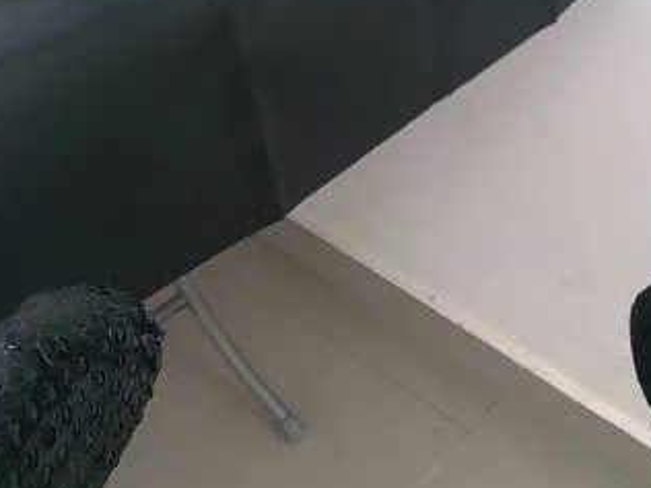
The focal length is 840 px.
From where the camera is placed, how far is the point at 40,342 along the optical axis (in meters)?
0.078

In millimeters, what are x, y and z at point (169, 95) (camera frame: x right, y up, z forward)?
(-61, 59, 330)

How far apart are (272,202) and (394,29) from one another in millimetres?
108

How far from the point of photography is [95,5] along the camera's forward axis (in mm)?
316

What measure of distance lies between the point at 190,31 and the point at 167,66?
0.057 feet

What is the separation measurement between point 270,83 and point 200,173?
0.051 m

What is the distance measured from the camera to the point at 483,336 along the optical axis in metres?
1.147

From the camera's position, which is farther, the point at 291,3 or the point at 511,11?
the point at 511,11

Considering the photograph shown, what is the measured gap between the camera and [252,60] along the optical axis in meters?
0.355

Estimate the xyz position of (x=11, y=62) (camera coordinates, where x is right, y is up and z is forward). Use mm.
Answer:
(-111, 64, 294)

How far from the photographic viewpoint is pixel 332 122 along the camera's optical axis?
1.331 feet

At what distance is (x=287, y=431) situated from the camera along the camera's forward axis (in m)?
1.076

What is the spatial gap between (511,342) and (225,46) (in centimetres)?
85.6

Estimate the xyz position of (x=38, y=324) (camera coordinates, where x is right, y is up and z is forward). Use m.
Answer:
(-0.029, -0.008, 0.083)

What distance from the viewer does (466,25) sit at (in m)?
0.466

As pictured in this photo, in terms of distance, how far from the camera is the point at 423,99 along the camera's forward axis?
17.95 inches

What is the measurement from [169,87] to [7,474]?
0.911ft

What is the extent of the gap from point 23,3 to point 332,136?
6.17 inches

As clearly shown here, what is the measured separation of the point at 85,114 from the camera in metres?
0.307
